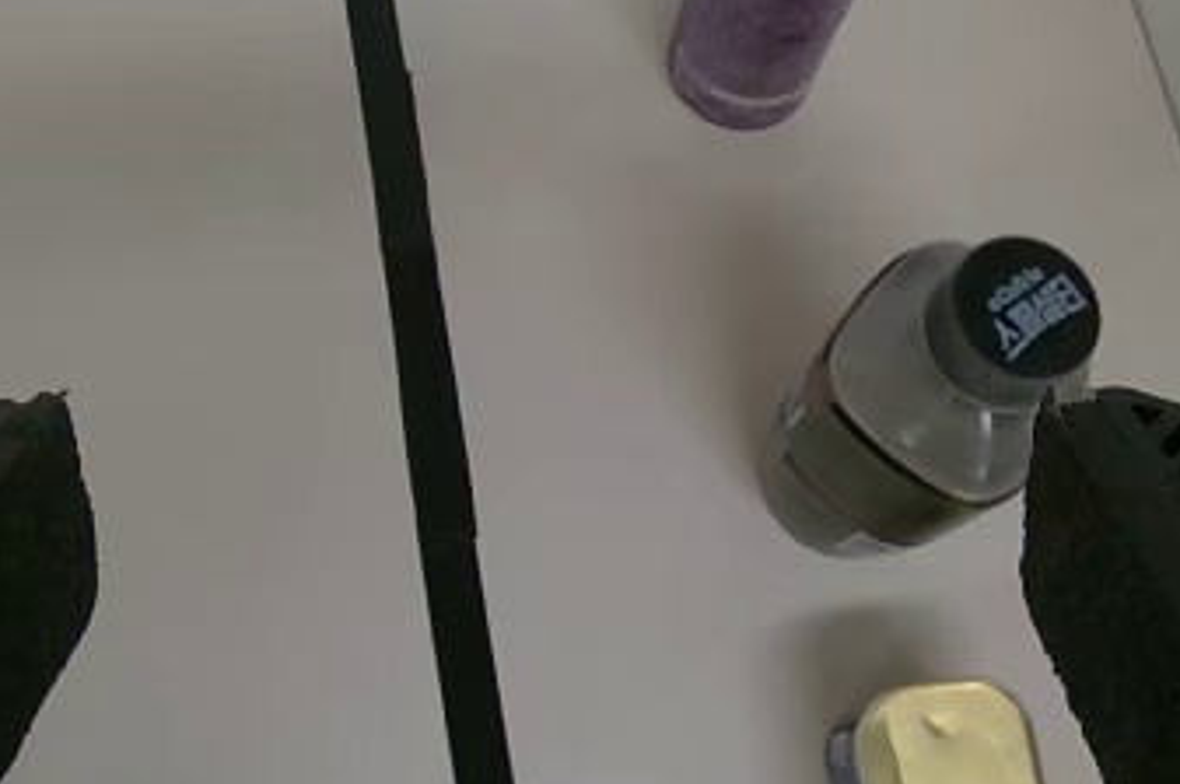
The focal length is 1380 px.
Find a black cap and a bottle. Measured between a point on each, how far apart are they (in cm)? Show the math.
Black cap: at (1017, 309), depth ≈ 33.2 cm
Bottle: at (908, 432), depth ≈ 36.0 cm
Difference across the image ≈ 3.8 cm
Depth difference = 36.0 − 33.2 = 2.8 cm
Total distance = √(difference across the image² + depth difference²) = √(3.8² + 2.8²) = 4.7 cm
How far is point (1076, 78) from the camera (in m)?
0.56
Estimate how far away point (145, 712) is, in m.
0.43
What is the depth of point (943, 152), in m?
0.54
